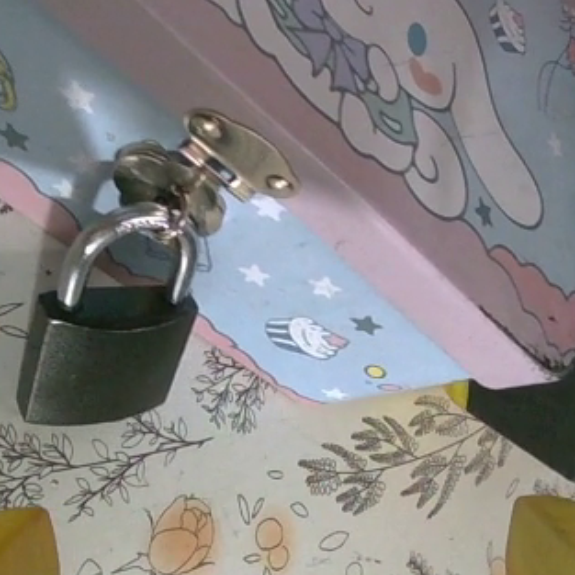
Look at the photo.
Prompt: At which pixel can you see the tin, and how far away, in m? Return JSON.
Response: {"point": [281, 0], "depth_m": 0.116}

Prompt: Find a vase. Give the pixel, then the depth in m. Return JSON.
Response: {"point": null, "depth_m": null}

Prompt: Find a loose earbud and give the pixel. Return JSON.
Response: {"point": null}

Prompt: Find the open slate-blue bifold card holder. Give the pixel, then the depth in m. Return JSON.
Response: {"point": null, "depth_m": null}

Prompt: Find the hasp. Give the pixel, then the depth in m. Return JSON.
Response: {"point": [226, 157], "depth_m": 0.117}

